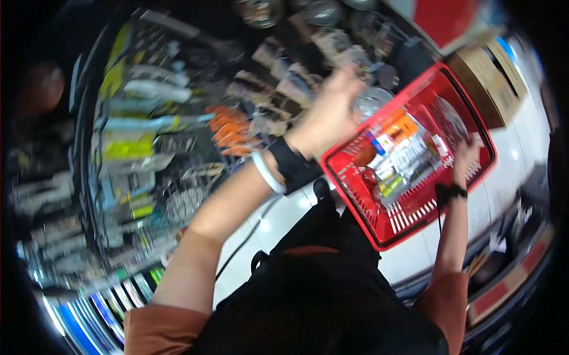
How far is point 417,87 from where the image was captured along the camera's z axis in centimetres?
32.4

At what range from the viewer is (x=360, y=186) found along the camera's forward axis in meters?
0.572

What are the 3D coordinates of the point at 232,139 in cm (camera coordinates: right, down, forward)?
(-14.6, -9.7, 49.4)

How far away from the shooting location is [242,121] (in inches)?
21.44

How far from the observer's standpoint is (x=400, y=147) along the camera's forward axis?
0.529m

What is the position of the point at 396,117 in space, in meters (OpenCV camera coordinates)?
(0.404, -0.202, 0.547)

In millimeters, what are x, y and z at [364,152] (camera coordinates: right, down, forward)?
(290, -76, 611)

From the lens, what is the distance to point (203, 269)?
0.201 metres

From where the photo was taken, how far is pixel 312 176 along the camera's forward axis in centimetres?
26.3

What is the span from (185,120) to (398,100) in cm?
50.3

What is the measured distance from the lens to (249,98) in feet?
1.730

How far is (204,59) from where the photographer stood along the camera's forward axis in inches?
13.91

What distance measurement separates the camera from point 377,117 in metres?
0.398

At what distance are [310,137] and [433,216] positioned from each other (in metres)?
0.418
